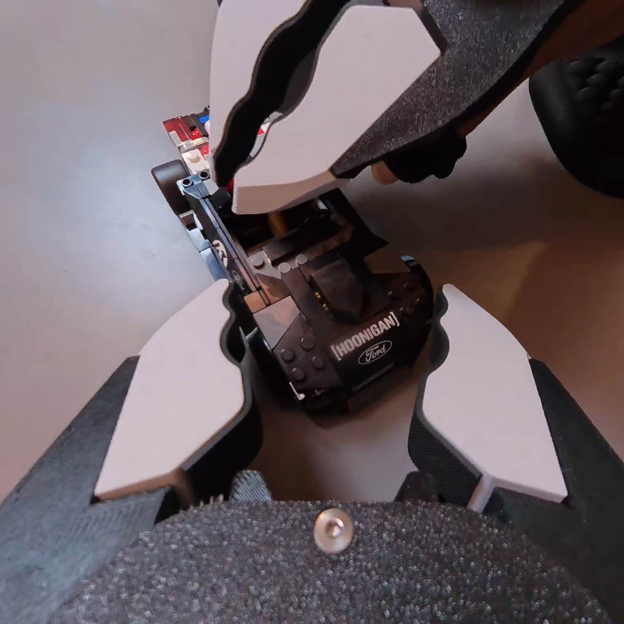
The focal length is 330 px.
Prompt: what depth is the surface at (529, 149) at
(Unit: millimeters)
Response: Roughly 193 mm from the viewpoint.

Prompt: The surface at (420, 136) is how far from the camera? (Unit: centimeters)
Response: I'd estimate 8.2 cm.

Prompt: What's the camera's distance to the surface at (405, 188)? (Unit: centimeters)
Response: Maybe 18.1 cm.

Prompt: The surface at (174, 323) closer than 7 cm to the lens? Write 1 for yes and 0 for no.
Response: 0

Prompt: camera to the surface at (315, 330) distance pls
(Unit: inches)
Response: It's about 4.8 in away.

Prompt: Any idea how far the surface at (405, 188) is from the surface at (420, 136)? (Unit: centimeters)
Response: Close to 10.5 cm.

